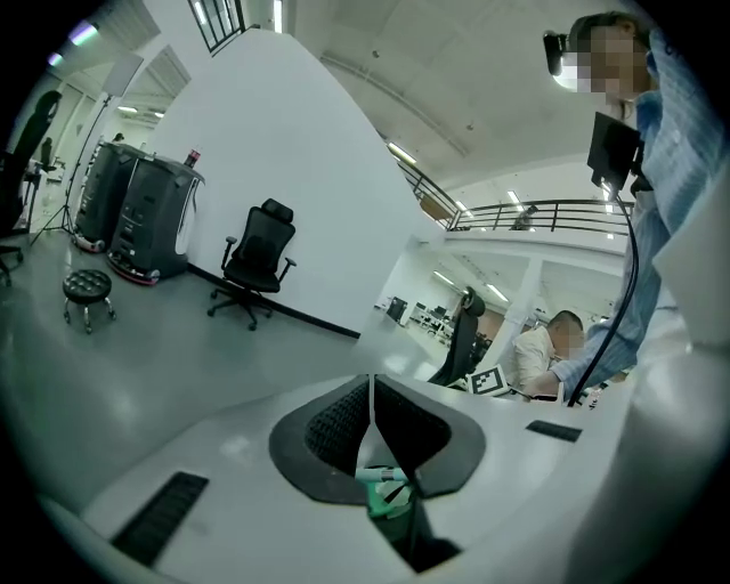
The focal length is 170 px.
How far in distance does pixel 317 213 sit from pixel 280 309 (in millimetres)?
1227

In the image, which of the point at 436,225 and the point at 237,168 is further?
the point at 436,225

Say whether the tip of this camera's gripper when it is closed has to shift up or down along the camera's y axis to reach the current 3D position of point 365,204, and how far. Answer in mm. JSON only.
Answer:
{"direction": "up", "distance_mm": 1117}

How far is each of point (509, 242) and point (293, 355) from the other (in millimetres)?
3544

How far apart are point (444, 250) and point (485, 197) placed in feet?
11.257

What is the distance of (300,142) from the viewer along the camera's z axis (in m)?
1.487

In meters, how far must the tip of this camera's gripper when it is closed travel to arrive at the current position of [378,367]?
2.062

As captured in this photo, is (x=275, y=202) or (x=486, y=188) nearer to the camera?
(x=275, y=202)

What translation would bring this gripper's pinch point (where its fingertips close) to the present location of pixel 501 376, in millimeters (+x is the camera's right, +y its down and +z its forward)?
(218, 92, 122)

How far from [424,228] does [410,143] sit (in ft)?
13.142

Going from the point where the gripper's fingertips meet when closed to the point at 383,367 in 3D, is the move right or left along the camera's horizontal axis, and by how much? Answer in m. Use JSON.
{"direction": "right", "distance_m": 0.189}

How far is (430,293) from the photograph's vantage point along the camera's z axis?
6.290 meters

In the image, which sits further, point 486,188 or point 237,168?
point 486,188

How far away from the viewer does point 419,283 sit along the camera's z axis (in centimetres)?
581.8

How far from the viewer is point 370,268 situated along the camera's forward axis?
2.239 meters

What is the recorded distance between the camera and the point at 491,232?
110.36 inches

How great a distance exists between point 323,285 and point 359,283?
1.554 ft

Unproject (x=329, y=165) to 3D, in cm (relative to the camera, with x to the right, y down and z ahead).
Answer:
(-44.5, -143.8, 169.1)

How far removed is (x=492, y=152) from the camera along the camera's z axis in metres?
3.488

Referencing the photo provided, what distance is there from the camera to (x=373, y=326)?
359.8cm

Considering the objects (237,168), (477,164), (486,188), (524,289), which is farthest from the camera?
(486,188)

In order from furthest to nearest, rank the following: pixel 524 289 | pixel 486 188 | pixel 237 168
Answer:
pixel 486 188, pixel 524 289, pixel 237 168

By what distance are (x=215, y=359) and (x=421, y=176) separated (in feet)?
15.925

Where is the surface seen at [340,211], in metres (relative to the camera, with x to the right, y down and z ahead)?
(-0.324, -0.941, 1.905)

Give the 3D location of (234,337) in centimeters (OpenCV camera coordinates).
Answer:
(-106.7, 36.5, 115.3)

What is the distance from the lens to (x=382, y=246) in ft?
7.263

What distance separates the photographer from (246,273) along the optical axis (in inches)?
53.34
